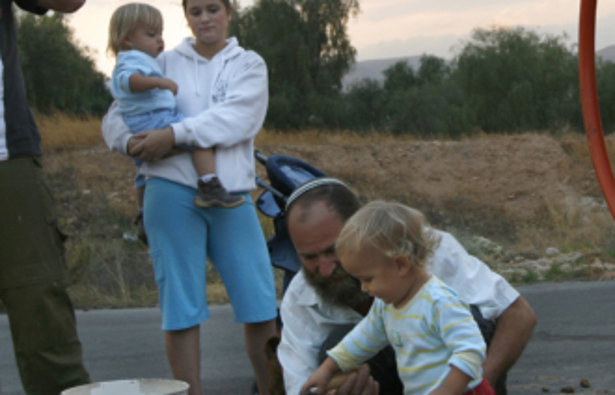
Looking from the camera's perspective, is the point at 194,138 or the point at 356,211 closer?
the point at 356,211

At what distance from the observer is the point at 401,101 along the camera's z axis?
44616 mm

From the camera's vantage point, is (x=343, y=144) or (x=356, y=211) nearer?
(x=356, y=211)

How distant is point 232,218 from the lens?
4.12 metres

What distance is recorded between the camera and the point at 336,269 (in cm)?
295

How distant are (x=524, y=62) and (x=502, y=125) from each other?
3.80 metres

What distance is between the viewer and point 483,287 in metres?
2.92

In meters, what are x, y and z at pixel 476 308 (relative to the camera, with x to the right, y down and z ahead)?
(0.52, 0.34, 2.91)

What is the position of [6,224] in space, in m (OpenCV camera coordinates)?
(-1.13, 0.10, 3.38)

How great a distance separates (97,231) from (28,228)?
16.2 metres

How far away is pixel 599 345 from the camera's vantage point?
629cm

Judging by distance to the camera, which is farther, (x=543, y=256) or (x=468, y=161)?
(x=468, y=161)

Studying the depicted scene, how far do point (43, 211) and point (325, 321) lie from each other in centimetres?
120

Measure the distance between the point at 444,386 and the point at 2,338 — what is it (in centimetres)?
578

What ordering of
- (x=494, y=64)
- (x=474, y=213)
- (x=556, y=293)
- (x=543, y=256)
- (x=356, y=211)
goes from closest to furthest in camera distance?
(x=356, y=211) < (x=556, y=293) < (x=543, y=256) < (x=474, y=213) < (x=494, y=64)

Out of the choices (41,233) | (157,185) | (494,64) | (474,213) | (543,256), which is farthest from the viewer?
(494,64)

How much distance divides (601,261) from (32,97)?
29407mm

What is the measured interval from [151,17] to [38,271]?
5.47ft

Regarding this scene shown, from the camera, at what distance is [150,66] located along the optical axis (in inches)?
171

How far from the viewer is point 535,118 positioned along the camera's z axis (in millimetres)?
38696

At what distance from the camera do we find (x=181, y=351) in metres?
3.93

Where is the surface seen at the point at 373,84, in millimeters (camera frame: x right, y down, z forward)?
(3361, -5795, 47593)

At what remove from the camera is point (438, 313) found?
2.47 meters
